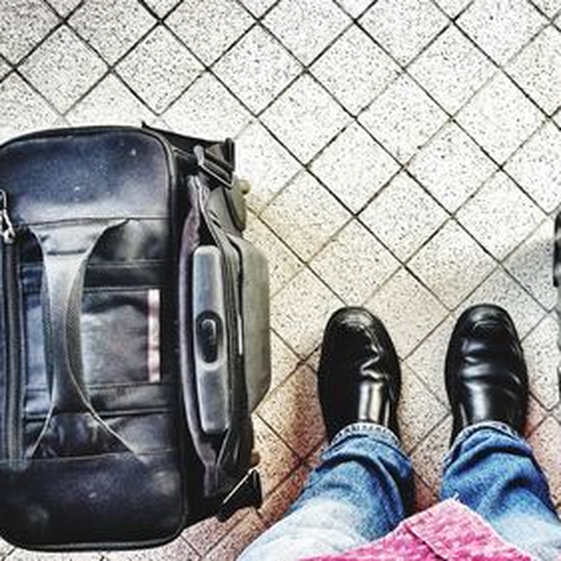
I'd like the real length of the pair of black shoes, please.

0.26 meters

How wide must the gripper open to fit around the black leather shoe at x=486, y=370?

0.10 meters

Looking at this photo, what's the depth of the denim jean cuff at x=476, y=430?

1.47 meters

